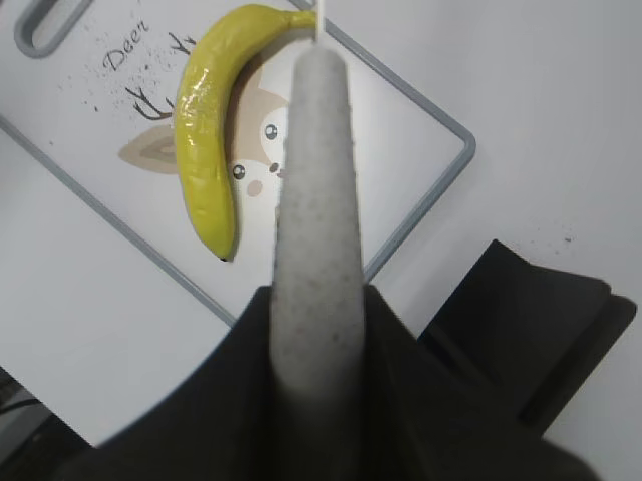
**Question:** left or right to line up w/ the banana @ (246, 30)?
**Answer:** Left.

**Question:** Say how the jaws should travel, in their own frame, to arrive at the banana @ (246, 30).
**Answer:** Left: 4.4cm, up: 5.3cm, forward: 26.7cm.

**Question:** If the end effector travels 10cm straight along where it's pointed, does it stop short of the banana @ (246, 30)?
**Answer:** Yep.

